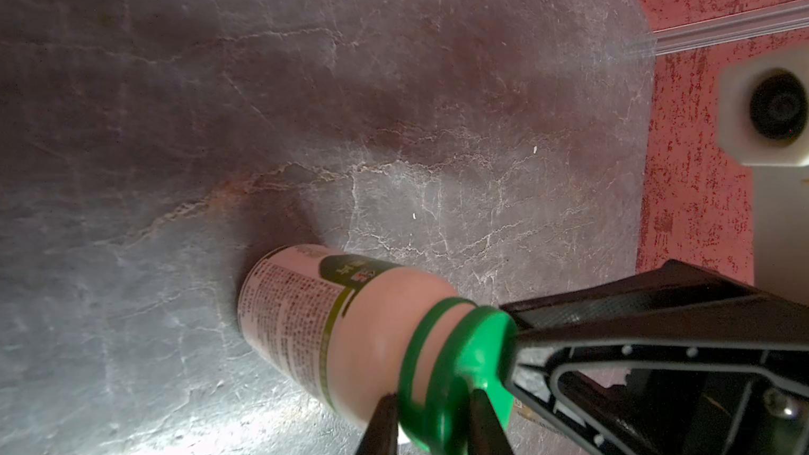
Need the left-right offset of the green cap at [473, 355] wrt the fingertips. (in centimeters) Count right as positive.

+1.1

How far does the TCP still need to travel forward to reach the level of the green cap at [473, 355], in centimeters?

0.5

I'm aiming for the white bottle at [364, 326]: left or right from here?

left

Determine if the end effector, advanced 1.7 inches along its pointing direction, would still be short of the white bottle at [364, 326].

No

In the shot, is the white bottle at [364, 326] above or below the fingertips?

Above

